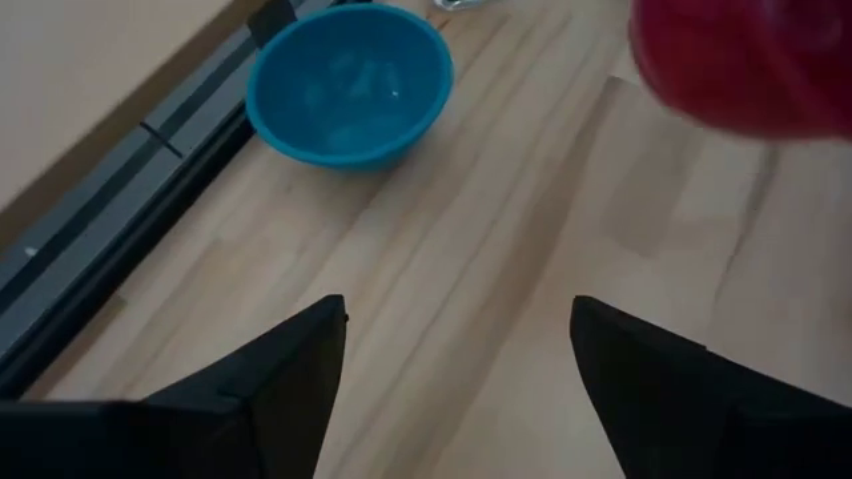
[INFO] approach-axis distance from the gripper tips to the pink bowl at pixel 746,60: 29 mm
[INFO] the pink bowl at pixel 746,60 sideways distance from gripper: 75 mm to the right
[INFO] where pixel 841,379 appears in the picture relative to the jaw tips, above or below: below
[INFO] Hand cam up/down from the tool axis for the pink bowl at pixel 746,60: up
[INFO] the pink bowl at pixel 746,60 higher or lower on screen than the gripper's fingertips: higher
